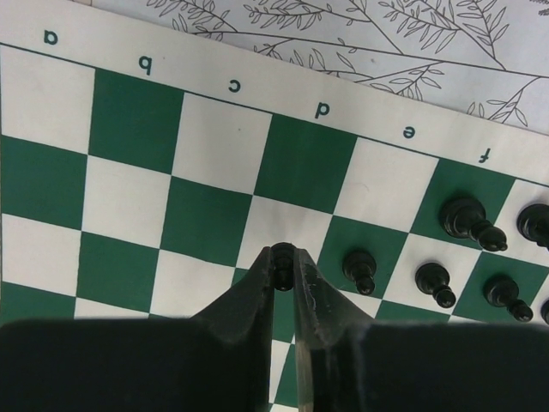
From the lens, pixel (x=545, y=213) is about 15.8 cm away.
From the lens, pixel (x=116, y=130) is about 16.0 cm away.
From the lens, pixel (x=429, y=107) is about 15.2 cm away.
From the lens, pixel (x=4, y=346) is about 3.4 cm away.
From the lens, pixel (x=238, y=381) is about 5.0 cm away.
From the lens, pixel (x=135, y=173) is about 16.6 cm away.
